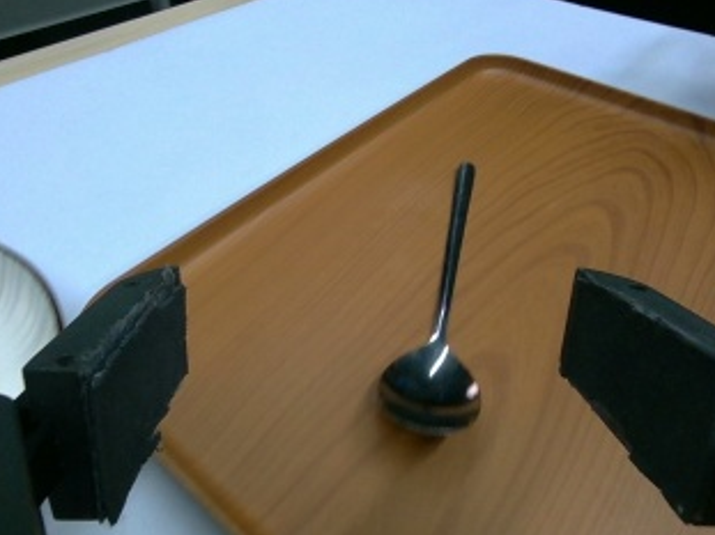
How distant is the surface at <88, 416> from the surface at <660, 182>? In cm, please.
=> roughly 33.4 cm
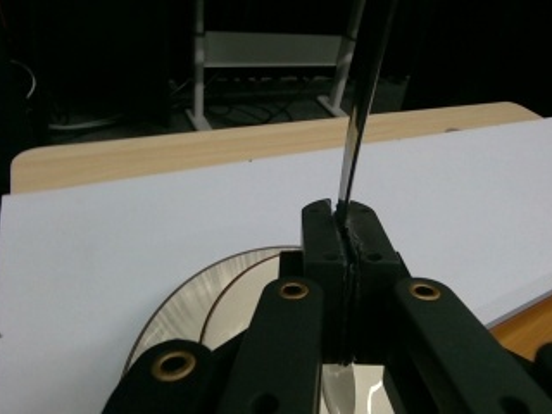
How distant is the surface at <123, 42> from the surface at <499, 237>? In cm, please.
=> roughly 124.2 cm
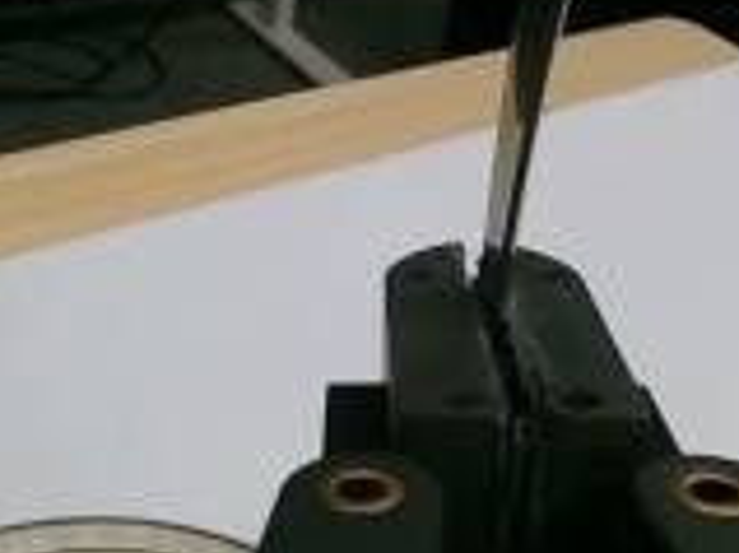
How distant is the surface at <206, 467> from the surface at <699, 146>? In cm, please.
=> roughly 36.1 cm
